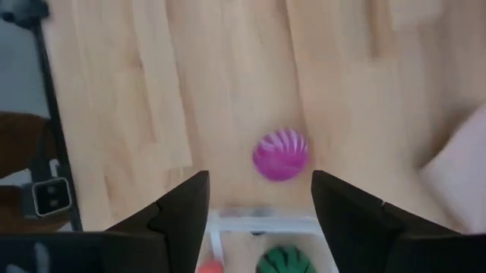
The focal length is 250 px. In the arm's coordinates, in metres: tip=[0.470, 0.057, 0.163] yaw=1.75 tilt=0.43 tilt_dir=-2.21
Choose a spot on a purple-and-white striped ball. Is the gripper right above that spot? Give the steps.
Purple-and-white striped ball: at (281, 152)
Going straight down, the gripper lands at: (292, 153)
Error right in the picture ≈ -0.010 m
Error up in the picture ≈ 0.001 m
Picture right, in the arm's axes = (cos(yaw), sin(yaw)) = (cos(1.75), sin(1.75)) = (-0.178, 0.984)
Picture up, in the arm's axes = (-sin(yaw), cos(yaw)) = (-0.984, -0.178)
Move = error right × picture right + error up × picture up = -0.010 × (-0.178, 0.984) + 0.001 × (-0.984, -0.178) = (0.001, -0.010) m
Target = tip + move = (0.470, 0.057) + (0.001, -0.010) = (0.471, 0.047) m
Distance to move = √(0.001² + (-0.010)²) = 0.010 m
Lined up (within 0.02 m)? 0.010 < 0.02, so yes
